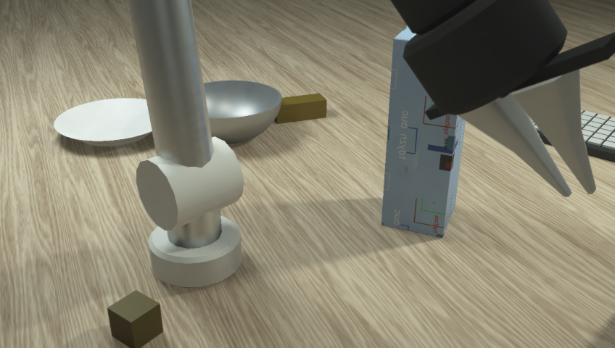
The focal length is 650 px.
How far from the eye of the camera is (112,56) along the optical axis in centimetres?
127.4

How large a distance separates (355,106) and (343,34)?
435 mm

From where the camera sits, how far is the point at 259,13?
1593 mm

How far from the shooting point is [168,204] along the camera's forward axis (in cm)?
57.7

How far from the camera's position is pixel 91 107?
0.979 meters

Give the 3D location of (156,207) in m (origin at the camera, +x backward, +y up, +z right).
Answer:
(-0.597, -0.031, -0.139)

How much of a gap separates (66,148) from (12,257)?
0.264 m

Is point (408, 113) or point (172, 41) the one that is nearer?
point (172, 41)

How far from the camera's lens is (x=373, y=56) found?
4.208 feet

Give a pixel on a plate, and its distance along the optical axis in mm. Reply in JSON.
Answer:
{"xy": [106, 122], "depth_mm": 967}

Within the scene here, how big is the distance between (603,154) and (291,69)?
569 millimetres

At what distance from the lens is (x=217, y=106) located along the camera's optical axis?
978mm

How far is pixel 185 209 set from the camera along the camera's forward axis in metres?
0.574

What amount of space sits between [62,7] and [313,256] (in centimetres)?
126.0

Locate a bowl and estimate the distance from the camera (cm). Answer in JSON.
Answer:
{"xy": [241, 104], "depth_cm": 98.2}

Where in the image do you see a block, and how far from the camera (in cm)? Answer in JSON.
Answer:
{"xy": [302, 108], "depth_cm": 97.7}

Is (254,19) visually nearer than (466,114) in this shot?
No

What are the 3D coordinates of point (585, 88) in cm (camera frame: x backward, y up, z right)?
(-112.3, 14.8, 48.0)

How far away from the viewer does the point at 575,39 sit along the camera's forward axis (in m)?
1.397

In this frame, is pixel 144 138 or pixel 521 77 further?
pixel 144 138
